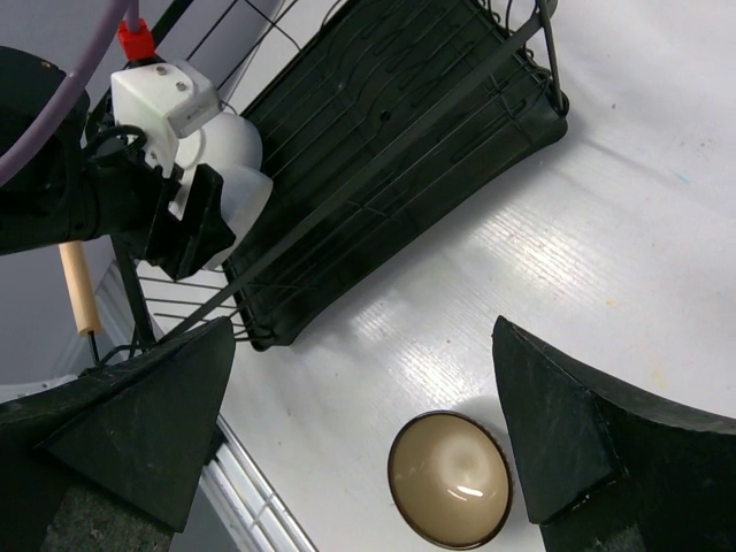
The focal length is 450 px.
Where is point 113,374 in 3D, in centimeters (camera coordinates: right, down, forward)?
(-5.6, 2.1, 9.5)

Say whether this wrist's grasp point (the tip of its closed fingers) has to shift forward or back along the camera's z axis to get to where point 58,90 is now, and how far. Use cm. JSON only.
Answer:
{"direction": "forward", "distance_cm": 8.5}

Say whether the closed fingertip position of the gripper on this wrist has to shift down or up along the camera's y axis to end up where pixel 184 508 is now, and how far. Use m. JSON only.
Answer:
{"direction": "down", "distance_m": 0.041}

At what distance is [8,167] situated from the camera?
228 millimetres

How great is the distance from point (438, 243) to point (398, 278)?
0.195 feet

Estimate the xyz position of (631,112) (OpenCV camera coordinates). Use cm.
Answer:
(23.1, -14.6, 40.7)

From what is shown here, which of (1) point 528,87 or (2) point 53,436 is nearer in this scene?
(2) point 53,436

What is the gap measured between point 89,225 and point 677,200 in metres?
0.457

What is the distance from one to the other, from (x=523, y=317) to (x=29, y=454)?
1.344 feet

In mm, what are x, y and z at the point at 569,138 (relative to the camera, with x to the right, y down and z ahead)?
(184, -129, 431)

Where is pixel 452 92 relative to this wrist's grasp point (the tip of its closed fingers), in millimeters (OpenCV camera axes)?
(54, -136, 144)

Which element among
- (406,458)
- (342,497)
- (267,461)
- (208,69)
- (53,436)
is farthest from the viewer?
(208,69)

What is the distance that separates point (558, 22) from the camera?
452mm

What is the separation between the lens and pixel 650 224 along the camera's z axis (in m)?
0.386

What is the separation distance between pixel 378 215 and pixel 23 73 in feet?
1.060

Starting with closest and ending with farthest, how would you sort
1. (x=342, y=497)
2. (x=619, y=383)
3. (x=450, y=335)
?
(x=619, y=383) → (x=450, y=335) → (x=342, y=497)

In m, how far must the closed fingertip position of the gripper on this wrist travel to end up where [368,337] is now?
0.363

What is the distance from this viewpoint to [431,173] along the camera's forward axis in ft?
1.538

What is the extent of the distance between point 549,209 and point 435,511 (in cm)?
29.9

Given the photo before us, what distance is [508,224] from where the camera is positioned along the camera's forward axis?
44.7 cm

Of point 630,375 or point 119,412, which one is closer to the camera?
point 119,412

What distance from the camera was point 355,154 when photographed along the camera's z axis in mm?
523

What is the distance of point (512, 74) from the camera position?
43.5cm

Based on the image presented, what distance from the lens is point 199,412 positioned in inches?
4.78

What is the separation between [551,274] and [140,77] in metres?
0.363

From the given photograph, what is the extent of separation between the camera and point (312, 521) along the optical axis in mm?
512

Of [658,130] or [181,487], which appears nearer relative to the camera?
[181,487]
